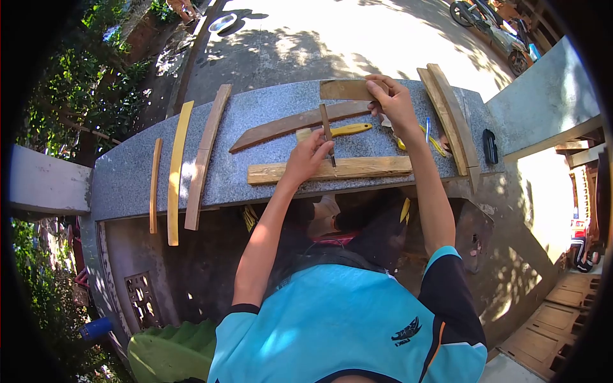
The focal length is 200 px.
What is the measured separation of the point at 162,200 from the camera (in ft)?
1.499

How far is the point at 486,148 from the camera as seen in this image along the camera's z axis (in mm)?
428

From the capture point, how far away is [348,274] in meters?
0.363

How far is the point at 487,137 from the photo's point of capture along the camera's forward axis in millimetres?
431

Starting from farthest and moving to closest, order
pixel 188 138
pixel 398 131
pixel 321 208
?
1. pixel 321 208
2. pixel 188 138
3. pixel 398 131

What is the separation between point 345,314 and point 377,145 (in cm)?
36.9

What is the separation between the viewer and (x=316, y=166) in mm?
380

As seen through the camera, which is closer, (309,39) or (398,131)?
(398,131)

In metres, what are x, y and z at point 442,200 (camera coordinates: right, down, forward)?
(0.219, 0.005, 0.270)

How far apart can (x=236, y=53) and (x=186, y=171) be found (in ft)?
6.055

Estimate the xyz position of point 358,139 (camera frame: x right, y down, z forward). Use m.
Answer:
(0.114, -0.137, 0.441)

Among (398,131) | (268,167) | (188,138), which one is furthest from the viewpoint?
(188,138)

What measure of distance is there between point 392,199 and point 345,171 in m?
0.344

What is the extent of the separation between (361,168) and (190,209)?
421 millimetres

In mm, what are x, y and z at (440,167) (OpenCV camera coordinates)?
(340, -80, 426)

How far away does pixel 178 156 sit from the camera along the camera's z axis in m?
0.464

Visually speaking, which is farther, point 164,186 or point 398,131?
point 164,186

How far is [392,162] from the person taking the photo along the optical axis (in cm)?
40.4

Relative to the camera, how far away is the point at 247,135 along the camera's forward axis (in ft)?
1.457

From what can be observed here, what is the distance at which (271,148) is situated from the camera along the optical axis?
450 mm

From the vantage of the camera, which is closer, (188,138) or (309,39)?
(188,138)

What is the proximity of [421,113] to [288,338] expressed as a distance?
1.925 feet

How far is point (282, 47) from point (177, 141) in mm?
1679
